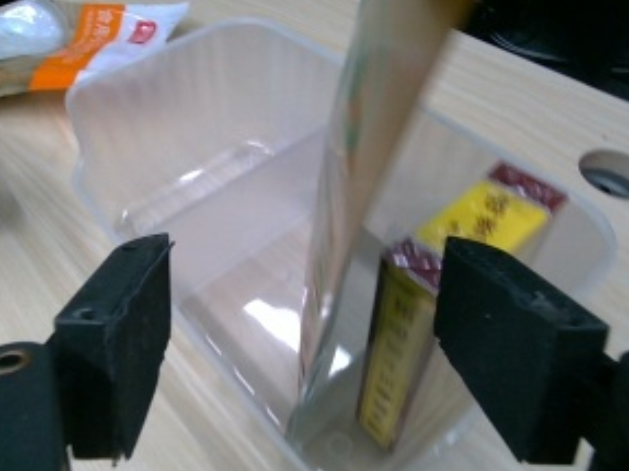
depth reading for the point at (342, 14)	19 in.
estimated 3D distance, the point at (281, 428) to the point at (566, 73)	62 in.
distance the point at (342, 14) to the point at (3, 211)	14 in.
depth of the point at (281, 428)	9 in.
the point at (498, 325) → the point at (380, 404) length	5 in.
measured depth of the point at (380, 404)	8 in.
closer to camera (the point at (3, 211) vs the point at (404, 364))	The point at (404, 364).
